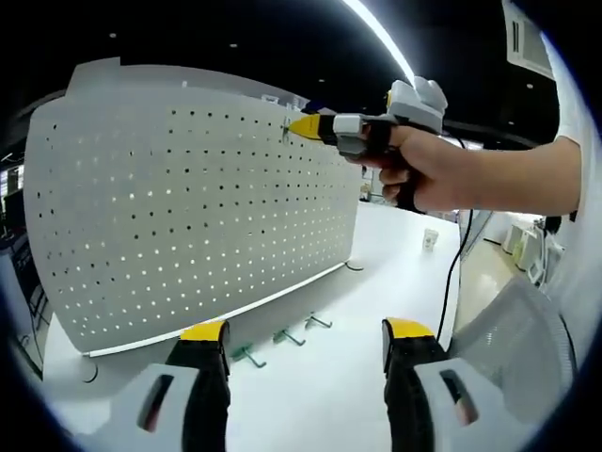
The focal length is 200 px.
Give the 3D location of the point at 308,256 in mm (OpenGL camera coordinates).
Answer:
(9, -59, -449)

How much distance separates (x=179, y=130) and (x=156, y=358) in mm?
327

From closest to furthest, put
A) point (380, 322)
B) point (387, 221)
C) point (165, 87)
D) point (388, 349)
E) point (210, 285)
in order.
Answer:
point (388, 349), point (165, 87), point (210, 285), point (380, 322), point (387, 221)

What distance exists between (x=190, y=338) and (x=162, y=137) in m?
0.229

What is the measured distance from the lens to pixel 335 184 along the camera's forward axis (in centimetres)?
45.3

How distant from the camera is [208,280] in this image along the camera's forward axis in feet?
0.922

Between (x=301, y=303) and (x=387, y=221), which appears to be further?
(x=387, y=221)

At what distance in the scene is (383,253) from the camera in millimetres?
688

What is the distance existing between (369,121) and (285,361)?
0.328 meters

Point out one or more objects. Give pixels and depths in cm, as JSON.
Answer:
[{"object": "perforated plate", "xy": [188, 207], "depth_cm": 23.4}, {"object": "small white cup", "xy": [432, 240], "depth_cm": 73.9}, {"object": "white table", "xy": [320, 395], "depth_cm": 19.1}]

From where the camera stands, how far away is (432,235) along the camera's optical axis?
743 millimetres

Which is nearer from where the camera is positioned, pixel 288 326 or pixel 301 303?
pixel 288 326

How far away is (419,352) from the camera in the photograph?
6.4 cm

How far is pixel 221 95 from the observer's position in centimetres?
21.4

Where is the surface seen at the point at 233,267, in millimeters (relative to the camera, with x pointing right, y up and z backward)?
(-116, -62, -312)

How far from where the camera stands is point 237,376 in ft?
0.681

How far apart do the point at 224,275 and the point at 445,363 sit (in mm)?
313

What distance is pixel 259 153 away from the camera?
0.290 metres
